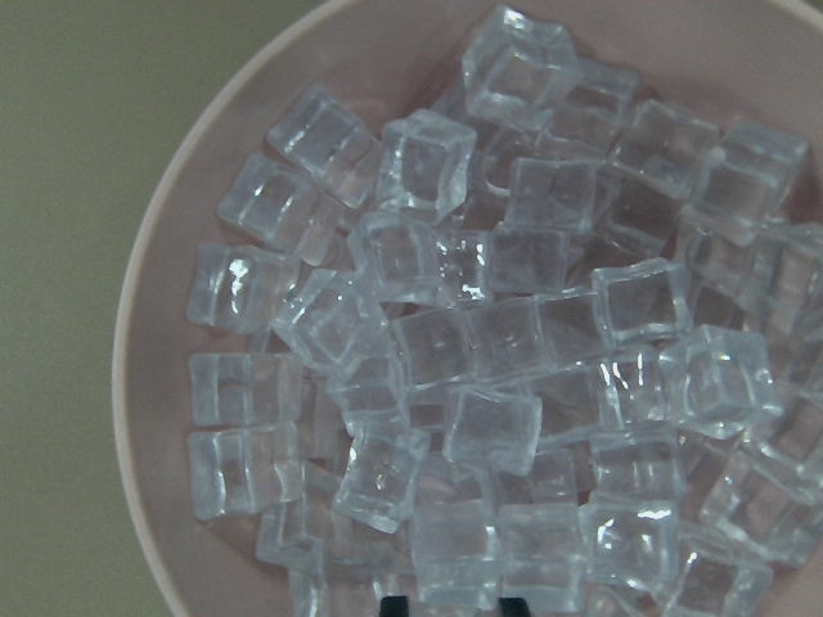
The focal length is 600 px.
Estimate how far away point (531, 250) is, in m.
0.184
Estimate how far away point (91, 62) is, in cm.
25.0
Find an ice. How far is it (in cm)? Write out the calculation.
Pixel: (241, 286)
Endpoints: (194, 279), (285, 298)
Size in the image = sqrt((285 - 194)^2 + (298 - 279)^2) = 93 px
Real size ≈ 2.5 cm
Depth = focal length * real size / size in the image = 600 * 2.5 / 93 = 16.1 cm
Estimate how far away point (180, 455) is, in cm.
15.8
